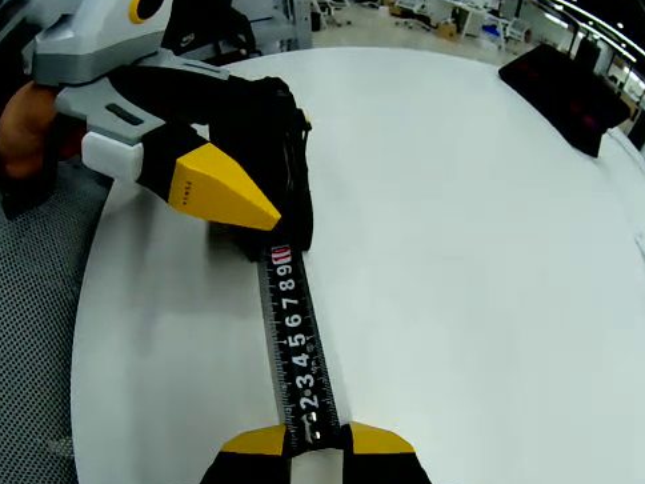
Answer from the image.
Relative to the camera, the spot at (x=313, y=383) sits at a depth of 10.5cm.
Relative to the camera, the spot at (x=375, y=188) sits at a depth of 19.1cm.
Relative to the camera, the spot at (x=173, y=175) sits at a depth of 10.7cm.
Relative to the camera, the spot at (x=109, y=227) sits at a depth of 18.9cm.
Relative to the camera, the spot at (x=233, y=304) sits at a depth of 14.9cm.
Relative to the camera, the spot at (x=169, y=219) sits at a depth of 18.7cm.
